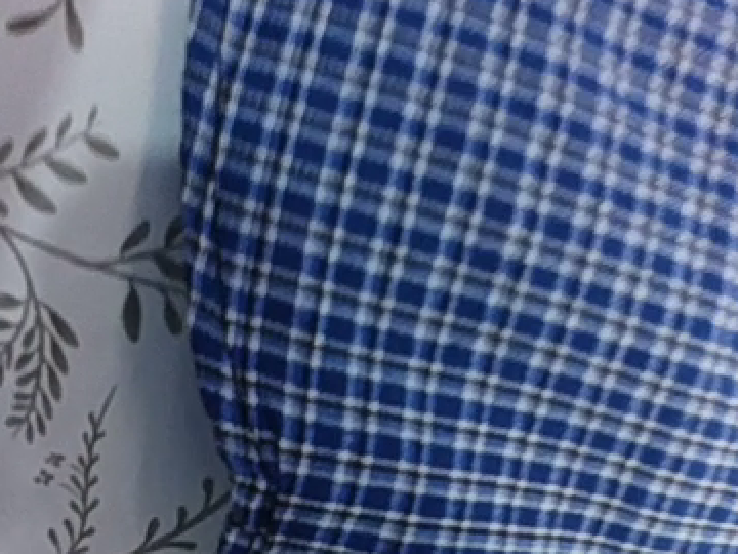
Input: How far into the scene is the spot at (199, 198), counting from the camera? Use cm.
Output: 9.3 cm
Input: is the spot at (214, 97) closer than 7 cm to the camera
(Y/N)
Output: N
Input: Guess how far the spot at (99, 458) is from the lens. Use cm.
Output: 9.8 cm
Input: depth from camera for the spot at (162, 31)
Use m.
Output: 0.093 m
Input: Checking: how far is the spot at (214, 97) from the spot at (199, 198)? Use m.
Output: 0.014 m
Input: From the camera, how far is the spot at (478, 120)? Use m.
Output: 0.095 m
